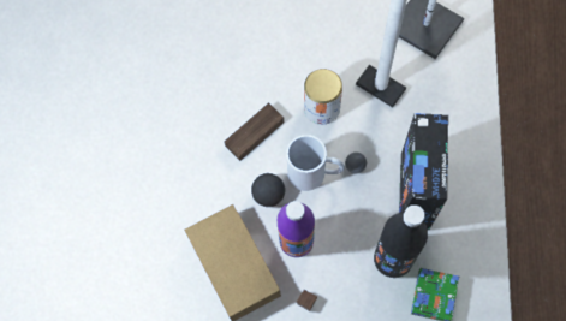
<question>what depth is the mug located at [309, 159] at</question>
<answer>About 1.56 m</answer>
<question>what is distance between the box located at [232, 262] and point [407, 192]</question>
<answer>About 0.34 m</answer>
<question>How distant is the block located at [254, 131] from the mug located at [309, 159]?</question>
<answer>About 0.12 m</answer>
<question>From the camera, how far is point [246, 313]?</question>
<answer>About 1.44 m</answer>
